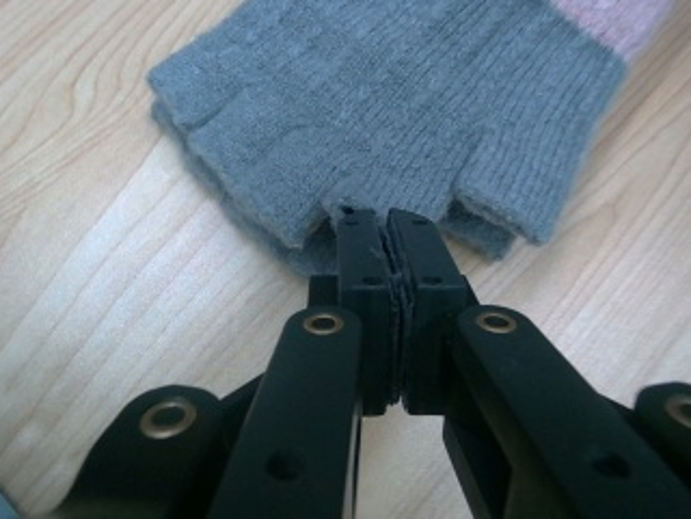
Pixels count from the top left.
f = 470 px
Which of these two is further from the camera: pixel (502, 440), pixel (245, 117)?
Pixel (245, 117) lies farther out.
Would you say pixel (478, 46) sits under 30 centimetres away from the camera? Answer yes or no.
yes
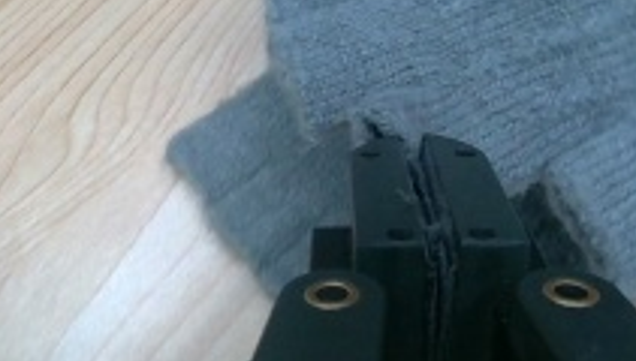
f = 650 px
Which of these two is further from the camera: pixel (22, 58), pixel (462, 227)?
Pixel (22, 58) lies farther out.
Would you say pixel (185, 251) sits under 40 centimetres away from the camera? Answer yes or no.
yes
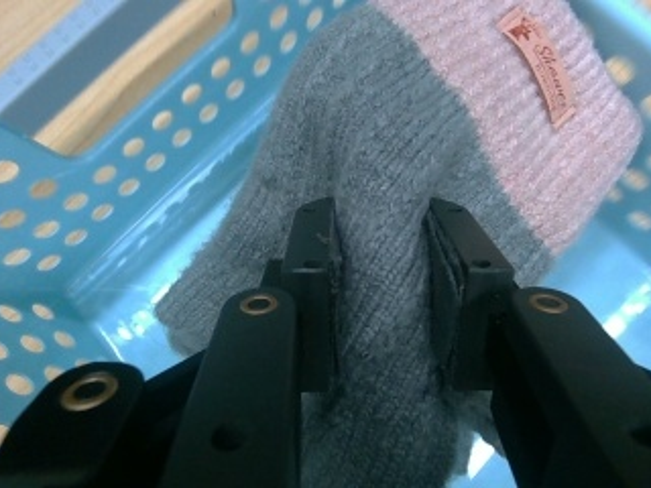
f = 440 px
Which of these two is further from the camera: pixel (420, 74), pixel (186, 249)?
Pixel (186, 249) lies farther out.
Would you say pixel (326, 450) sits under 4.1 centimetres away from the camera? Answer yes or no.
no
